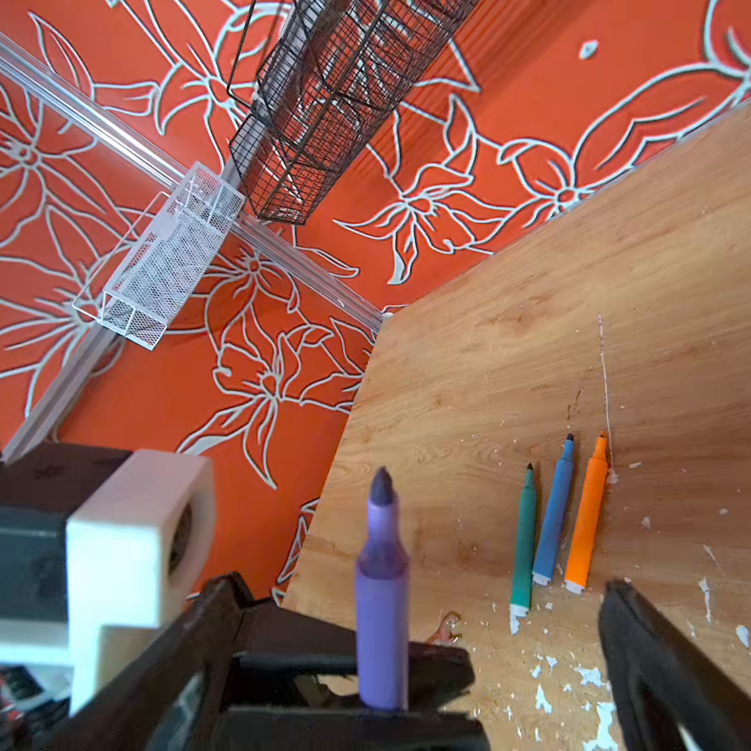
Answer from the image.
Horizontally in the image, the teal pen at 522,574 is, relative to the purple pen at 384,556, to the right.
Pushing the teal pen at 522,574 to the purple pen at 384,556 moves it, in depth from the camera, closer
